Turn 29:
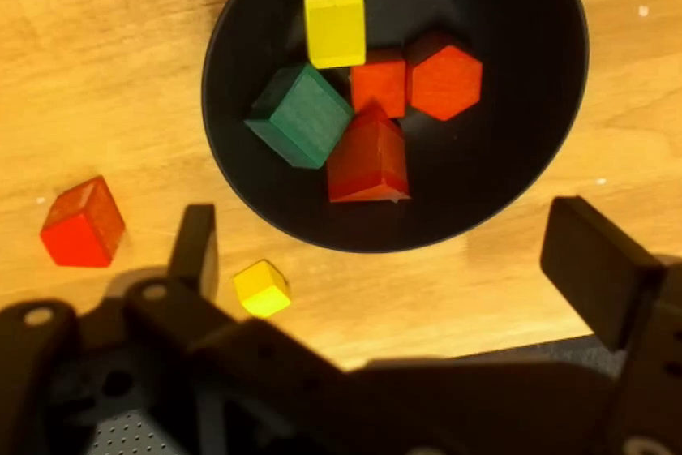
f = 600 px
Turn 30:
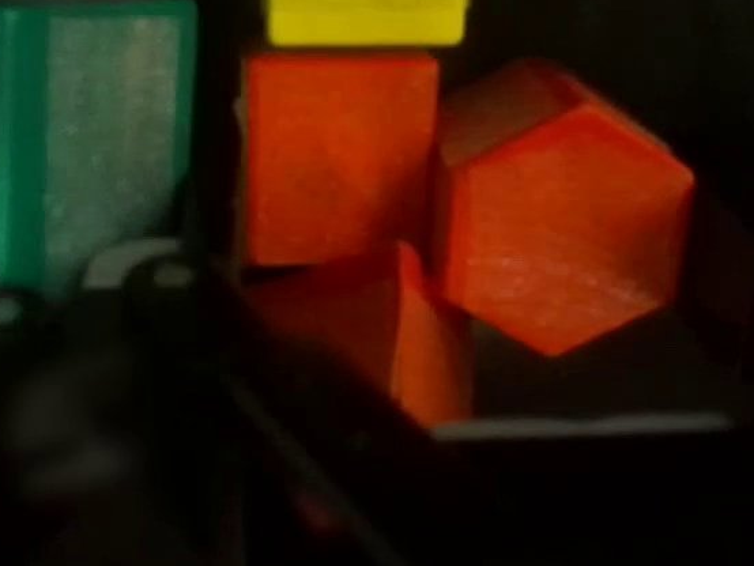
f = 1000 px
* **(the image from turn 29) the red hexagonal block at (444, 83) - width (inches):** 1.4
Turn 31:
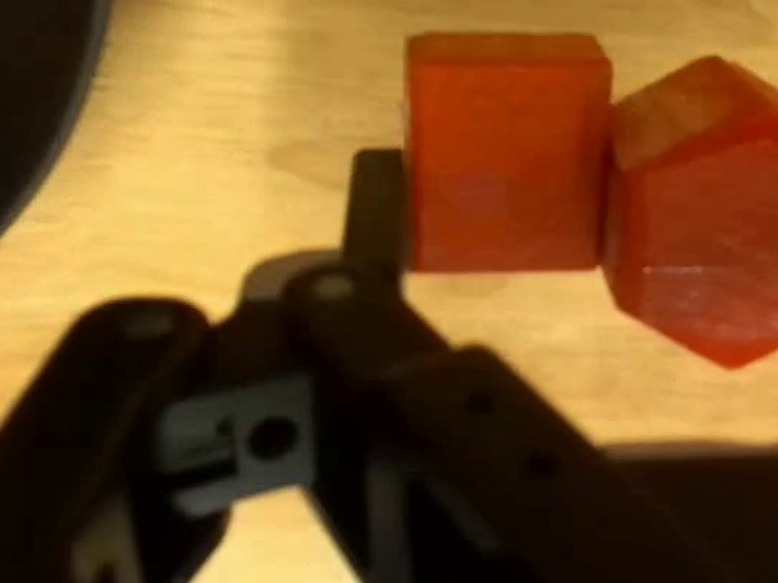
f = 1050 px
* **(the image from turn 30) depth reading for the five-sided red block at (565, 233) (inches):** 5.6
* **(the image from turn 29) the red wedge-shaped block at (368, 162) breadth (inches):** 1.6
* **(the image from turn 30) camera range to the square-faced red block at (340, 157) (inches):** 5.7
